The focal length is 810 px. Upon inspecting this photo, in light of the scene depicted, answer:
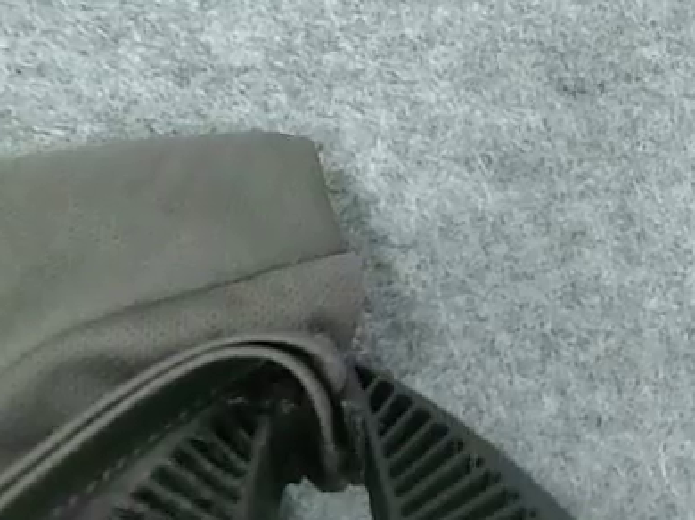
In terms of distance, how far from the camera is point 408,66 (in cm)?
19.9

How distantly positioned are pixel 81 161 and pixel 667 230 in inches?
5.37

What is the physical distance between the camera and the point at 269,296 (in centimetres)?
15.0

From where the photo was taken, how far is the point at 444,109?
19.7 cm

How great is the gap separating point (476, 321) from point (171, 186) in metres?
0.07

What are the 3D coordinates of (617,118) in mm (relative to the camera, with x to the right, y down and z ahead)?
(69, -36, 205)

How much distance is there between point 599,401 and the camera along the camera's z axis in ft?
0.59

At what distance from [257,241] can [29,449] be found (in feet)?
0.17

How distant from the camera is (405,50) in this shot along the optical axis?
20.0cm

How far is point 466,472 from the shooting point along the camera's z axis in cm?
10.8

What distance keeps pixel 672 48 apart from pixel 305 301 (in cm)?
13.0

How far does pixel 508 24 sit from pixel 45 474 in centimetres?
15.1

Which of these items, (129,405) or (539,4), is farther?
(539,4)

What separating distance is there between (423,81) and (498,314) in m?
0.06

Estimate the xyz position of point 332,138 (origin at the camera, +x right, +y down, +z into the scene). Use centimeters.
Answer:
(-0.4, -2.9, 19.0)

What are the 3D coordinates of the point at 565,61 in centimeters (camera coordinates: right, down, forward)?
(5.6, -5.1, 20.7)

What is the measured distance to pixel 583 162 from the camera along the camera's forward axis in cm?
19.9

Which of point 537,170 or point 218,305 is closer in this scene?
point 218,305

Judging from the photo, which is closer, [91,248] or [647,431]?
[91,248]

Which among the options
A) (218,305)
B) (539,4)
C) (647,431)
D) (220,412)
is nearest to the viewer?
(220,412)

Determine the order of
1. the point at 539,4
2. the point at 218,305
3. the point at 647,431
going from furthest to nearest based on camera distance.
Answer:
1. the point at 539,4
2. the point at 647,431
3. the point at 218,305

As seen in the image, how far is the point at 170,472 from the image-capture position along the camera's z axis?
4.13 inches

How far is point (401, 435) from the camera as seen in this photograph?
4.60 inches
